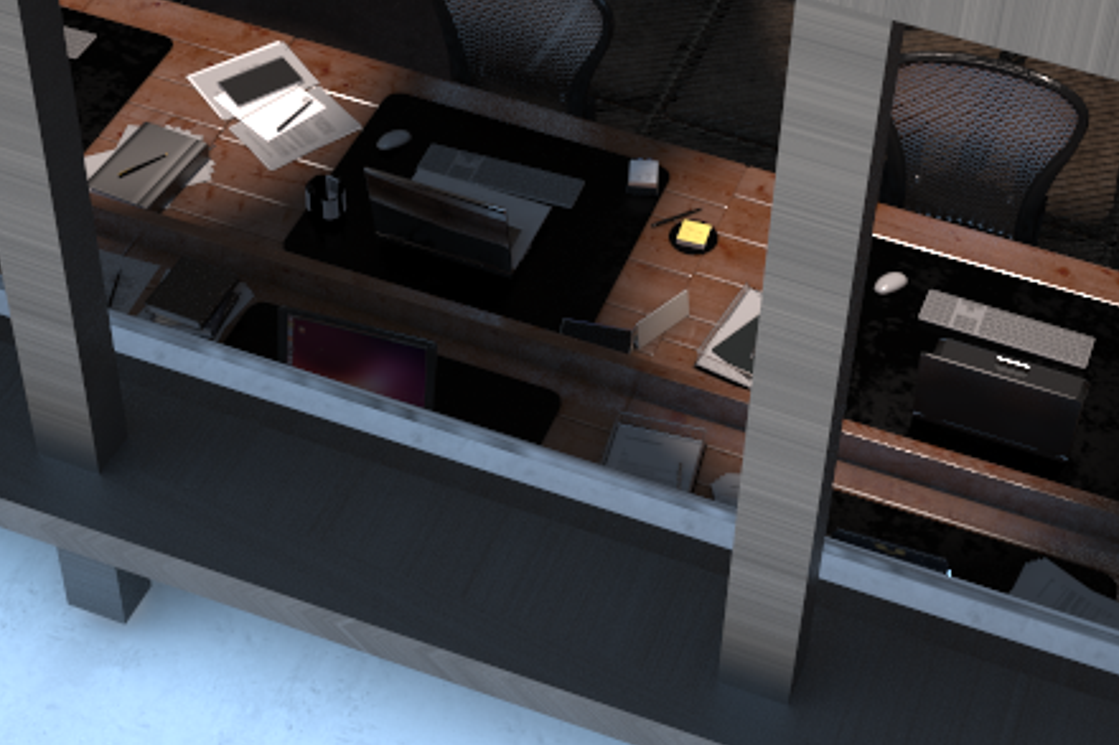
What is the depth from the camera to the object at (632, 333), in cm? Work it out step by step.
Edges: (562, 333), (688, 301)
True size across the view ≈ 32.6 cm
Apparent size = sqrt((688 - 562)^2 + (333 - 301)^2) = 130 px
Focal length ≈ 2260 px
Depth = focal length * true size / apparent size = 2260 * 32.6 / 130 = 566.7 cm
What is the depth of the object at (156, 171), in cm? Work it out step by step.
Edges: (90, 188), (207, 143)
True size across the view ≈ 33.2 cm
Apparent size = sqrt((207 - 90)^2 + (188 - 143)^2) = 125 px
Depth = focal length * true size / apparent size = 2260 * 33.2 / 125 = 600.3 cm
